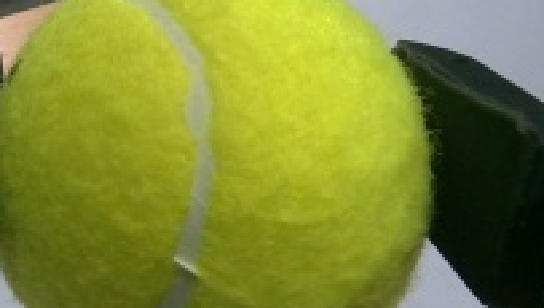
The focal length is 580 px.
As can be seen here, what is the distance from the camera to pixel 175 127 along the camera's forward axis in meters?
0.071

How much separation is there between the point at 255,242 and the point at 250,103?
0.057 ft

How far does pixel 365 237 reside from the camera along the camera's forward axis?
0.080 m

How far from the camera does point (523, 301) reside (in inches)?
3.67

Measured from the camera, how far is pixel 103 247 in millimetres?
74

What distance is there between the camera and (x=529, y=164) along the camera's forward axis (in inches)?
3.33

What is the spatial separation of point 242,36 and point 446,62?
0.045 meters

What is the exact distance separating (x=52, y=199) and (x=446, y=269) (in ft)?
1.077

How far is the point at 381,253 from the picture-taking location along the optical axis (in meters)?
0.083

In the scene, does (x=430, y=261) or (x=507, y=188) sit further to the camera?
(x=430, y=261)

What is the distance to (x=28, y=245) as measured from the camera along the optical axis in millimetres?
79

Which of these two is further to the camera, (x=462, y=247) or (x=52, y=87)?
(x=462, y=247)

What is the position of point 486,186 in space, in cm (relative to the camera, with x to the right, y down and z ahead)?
(3.1, 0.5, 9.3)

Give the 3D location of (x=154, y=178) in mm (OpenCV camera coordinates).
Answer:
(-15, 3, 71)

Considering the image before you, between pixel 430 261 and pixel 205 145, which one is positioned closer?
pixel 205 145

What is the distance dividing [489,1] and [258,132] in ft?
1.897

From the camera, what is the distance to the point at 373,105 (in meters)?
0.083

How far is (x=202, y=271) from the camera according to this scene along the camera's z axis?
0.240 ft

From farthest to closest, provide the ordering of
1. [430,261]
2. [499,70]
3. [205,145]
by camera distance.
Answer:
[499,70] → [430,261] → [205,145]

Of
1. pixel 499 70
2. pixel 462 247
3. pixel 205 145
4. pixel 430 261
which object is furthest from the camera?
pixel 499 70

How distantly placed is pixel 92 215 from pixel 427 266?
0.320m

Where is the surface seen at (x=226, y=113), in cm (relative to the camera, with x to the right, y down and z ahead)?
(-0.6, -0.5, 7.2)
